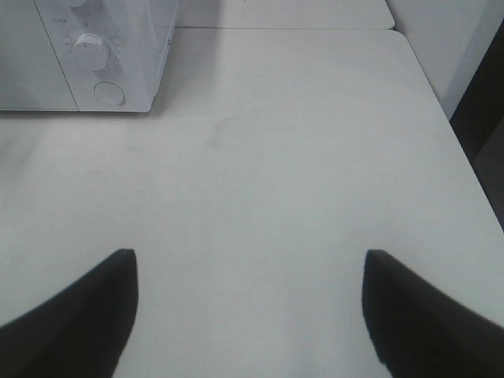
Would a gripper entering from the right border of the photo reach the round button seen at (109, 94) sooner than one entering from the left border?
No.

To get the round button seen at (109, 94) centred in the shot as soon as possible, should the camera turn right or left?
Left.

